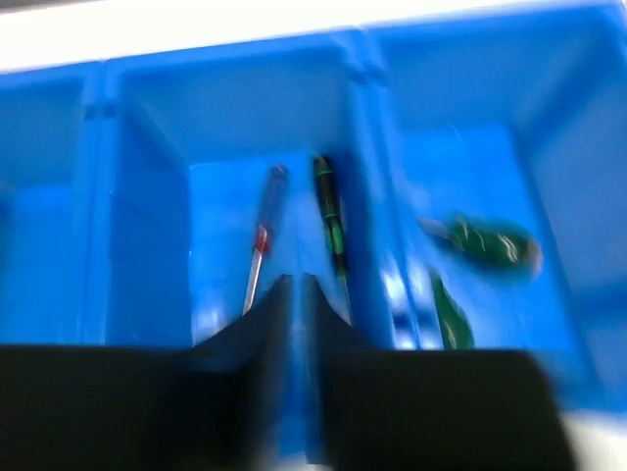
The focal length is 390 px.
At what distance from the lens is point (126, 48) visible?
36.7 centimetres

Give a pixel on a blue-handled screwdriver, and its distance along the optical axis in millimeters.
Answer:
(263, 231), 302 millimeters

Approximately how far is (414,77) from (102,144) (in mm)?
203

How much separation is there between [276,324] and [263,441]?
0.031 meters

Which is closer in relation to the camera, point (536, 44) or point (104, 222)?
point (104, 222)

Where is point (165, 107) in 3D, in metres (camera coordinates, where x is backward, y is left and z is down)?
(-0.260, 0.101, -0.091)

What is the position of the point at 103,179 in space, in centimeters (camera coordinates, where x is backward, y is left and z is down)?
(-20.3, 11.2, -3.3)

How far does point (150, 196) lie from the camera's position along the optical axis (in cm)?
24.8

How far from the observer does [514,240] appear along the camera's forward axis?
269mm

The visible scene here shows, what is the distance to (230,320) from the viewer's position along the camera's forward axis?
0.932ft

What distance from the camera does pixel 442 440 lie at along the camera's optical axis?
0.097 ft

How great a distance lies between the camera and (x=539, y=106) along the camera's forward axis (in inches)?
11.04

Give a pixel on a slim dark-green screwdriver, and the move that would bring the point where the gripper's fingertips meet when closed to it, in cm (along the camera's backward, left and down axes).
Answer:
[332,221], offset (-14.8, -2.1, -3.2)

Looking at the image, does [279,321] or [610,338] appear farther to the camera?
[610,338]

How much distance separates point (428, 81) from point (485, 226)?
0.372ft

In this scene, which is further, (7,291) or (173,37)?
(173,37)

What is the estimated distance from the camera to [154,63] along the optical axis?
0.746ft

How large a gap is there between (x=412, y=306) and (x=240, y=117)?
188 mm

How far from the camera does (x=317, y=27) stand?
1.190ft
